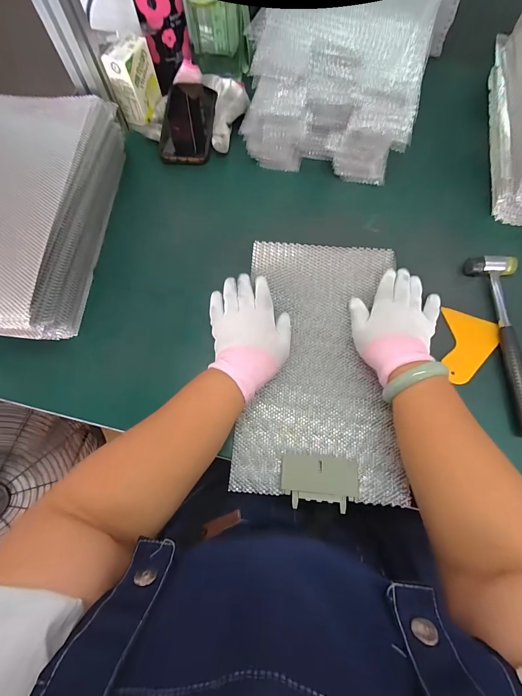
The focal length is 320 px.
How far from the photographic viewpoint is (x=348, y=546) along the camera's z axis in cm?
39.5

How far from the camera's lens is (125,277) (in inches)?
18.53

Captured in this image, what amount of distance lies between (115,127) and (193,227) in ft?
0.57

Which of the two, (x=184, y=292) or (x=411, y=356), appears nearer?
(x=411, y=356)

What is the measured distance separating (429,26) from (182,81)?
38.5 centimetres

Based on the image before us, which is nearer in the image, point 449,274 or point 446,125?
point 449,274

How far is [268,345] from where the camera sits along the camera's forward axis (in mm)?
376

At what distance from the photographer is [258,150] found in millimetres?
513

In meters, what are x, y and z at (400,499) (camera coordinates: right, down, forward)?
(0.153, 0.166, 0.352)

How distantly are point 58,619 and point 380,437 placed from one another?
32.6 centimetres

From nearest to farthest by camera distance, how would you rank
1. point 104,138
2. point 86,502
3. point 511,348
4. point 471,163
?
point 86,502, point 511,348, point 104,138, point 471,163

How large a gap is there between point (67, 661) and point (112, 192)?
0.54 meters

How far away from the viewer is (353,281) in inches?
17.63

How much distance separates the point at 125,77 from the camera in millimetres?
479

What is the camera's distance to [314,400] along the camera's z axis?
39.7cm

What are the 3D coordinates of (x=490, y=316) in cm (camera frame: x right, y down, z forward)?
(31.1, -4.2, 43.4)

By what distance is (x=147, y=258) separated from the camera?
1.596 ft

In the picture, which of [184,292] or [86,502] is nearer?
[86,502]

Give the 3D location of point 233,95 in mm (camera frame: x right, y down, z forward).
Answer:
(-46, -418, 530)

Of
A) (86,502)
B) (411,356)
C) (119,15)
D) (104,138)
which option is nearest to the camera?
(86,502)

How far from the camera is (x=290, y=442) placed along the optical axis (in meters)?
0.38

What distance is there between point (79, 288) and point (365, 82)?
45.1 centimetres

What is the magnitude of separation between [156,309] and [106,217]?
0.561 feet
